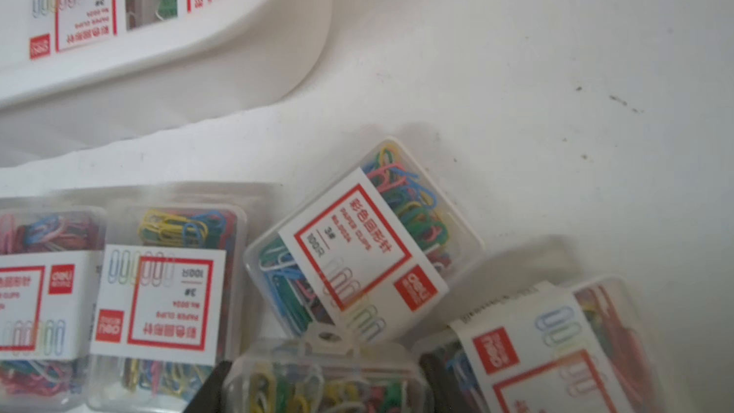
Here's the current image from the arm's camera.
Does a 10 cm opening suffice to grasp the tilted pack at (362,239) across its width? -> Yes
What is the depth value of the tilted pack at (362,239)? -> The depth is 11 cm.
